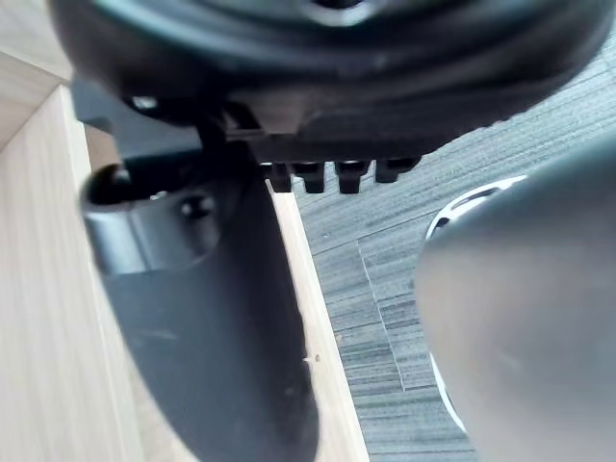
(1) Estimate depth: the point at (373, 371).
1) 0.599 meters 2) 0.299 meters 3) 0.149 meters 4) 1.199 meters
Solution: 1
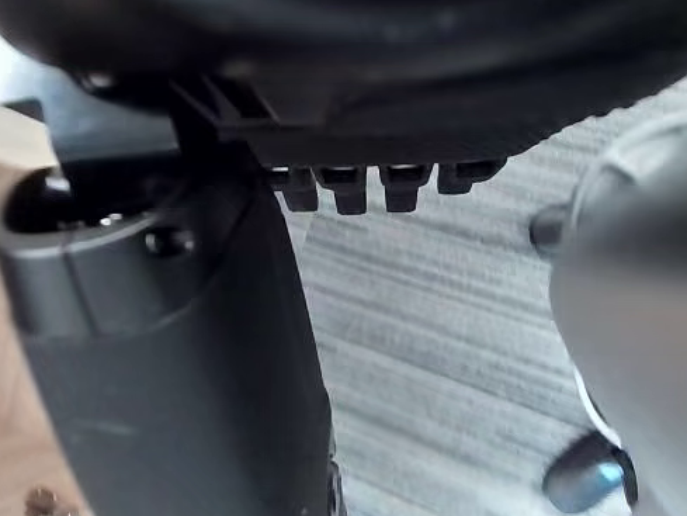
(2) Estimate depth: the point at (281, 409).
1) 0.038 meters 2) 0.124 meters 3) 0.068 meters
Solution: 3
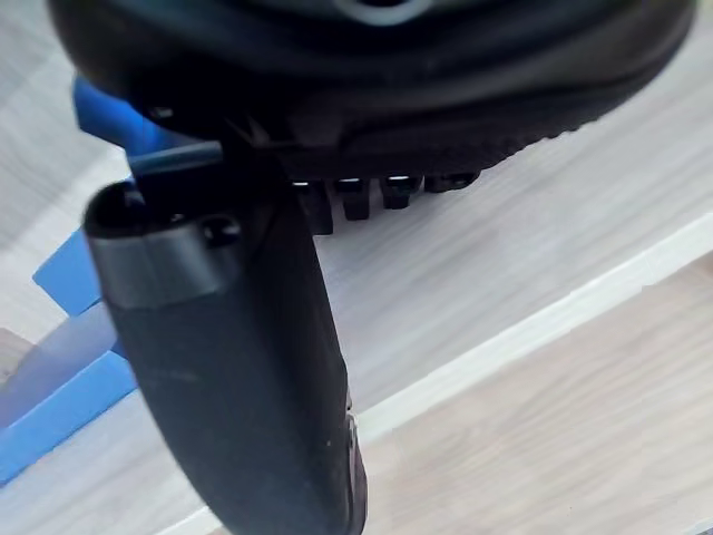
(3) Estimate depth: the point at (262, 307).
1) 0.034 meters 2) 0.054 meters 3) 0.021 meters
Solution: 2
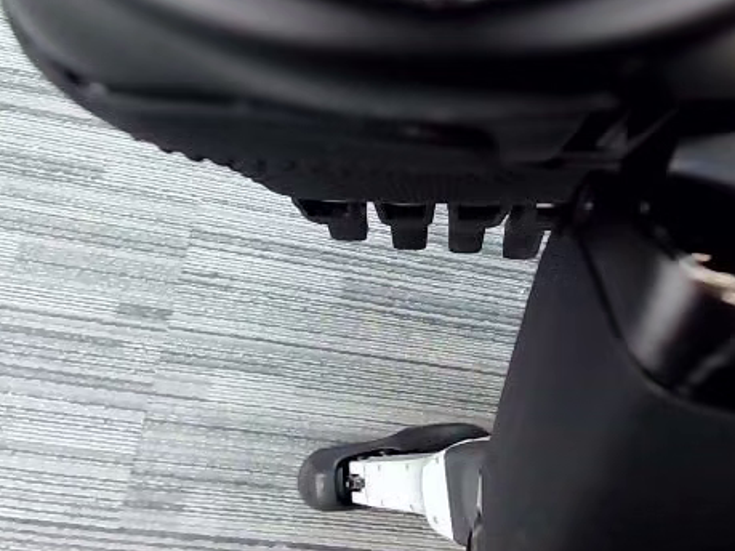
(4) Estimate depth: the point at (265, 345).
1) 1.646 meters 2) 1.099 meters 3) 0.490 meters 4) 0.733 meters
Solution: 3
